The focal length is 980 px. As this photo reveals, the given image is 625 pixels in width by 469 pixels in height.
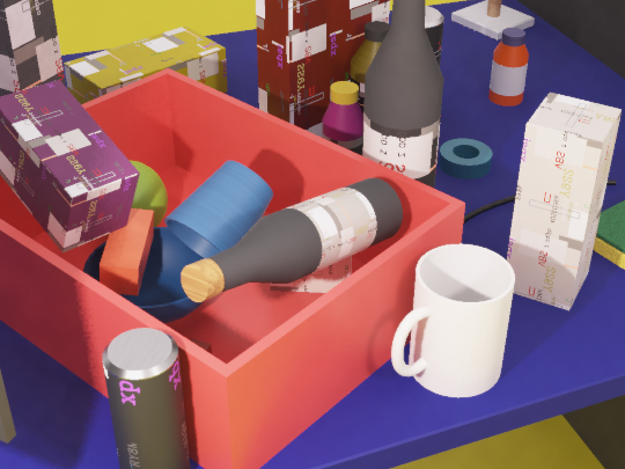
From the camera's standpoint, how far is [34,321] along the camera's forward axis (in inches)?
35.03

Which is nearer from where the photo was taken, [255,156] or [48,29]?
[255,156]

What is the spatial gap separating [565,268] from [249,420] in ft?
1.158

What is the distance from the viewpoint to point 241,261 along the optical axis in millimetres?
777

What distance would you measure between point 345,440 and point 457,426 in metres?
0.097

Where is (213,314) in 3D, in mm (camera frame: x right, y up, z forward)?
(-93, -76, 942)

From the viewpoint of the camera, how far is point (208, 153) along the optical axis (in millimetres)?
1106

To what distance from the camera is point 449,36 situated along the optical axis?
4.818ft

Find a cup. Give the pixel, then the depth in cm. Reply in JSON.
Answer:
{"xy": [220, 210], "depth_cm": 87.4}

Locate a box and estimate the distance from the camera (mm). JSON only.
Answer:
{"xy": [315, 30], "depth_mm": 1111}

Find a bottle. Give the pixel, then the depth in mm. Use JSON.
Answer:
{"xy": [509, 68], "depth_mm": 1260}

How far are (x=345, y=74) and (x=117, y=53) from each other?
0.977 ft

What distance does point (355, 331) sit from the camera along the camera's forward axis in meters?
0.825

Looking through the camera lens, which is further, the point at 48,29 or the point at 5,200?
the point at 48,29

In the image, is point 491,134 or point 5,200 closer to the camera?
point 5,200

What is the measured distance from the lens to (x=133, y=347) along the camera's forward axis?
2.329 feet

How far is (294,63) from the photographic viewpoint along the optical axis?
1111 mm

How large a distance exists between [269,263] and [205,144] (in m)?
0.344

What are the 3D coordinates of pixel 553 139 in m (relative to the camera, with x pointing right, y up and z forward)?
(0.213, 0.084, 0.860)

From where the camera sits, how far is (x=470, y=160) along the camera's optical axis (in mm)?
1142
